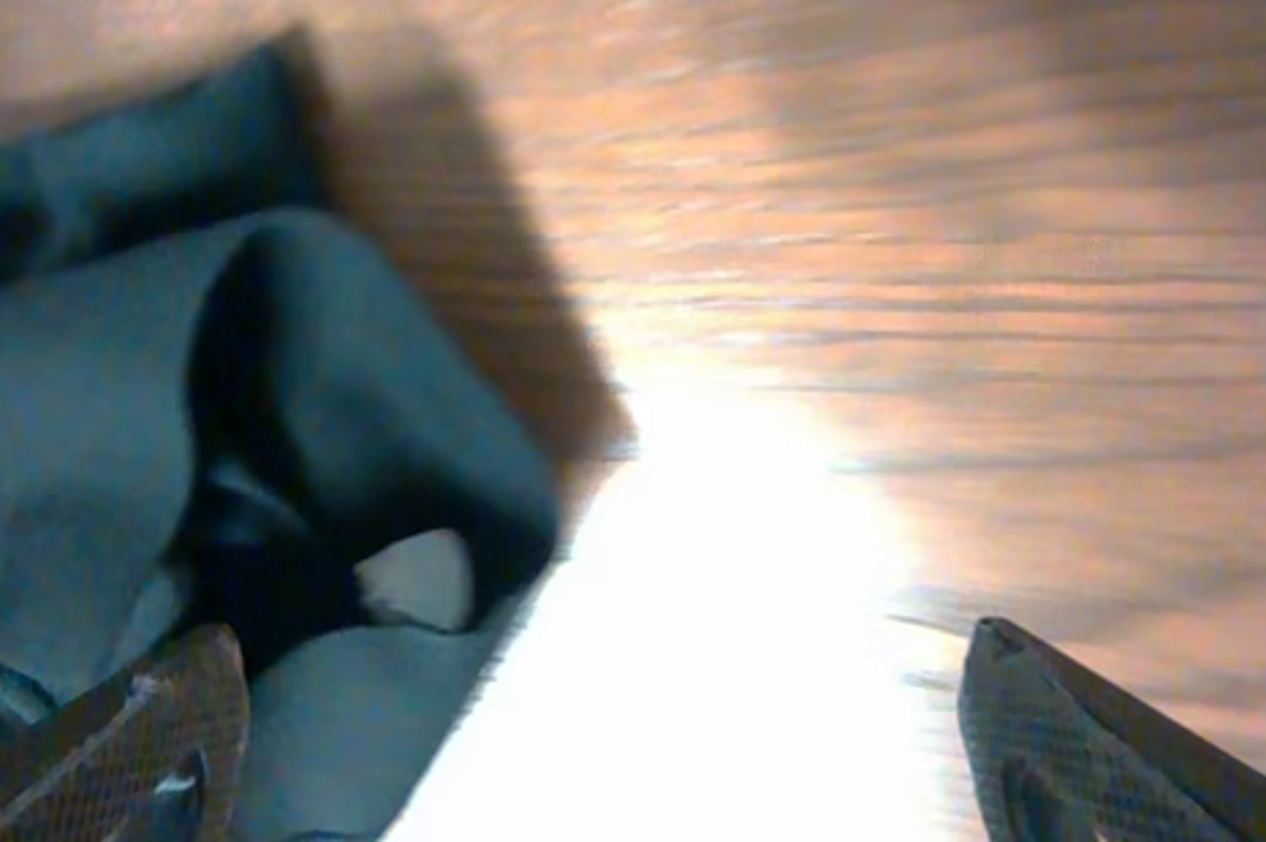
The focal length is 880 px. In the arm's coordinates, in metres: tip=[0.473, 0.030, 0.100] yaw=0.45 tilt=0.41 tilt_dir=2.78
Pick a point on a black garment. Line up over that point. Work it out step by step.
Black garment: at (112, 403)
Where the gripper would land: (741, 466)
Offset right in the picture ≈ -0.118 m
Offset up in the picture ≈ 0.017 m
Picture right, in the arm's axes = (cos(yaw), sin(yaw)) = (cos(0.45), sin(0.45)) = (0.900, 0.435)
Picture up, in the arm's axes = (-sin(yaw), cos(yaw)) = (-0.435, 0.900)
Move = offset right × picture right + offset up × picture up = -0.118 × (0.900, 0.435) + 0.017 × (-0.435, 0.900) = (-0.114, -0.036) m
Goal = tip + move = (0.473, 0.030) + (-0.114, -0.036) = (0.359, -0.006) m
Length of the move = √((-0.114)² + (-0.036)²) = 0.120 m
Lined up before the move (within 0.02 m)? 0.120 ≥ 0.02, so no
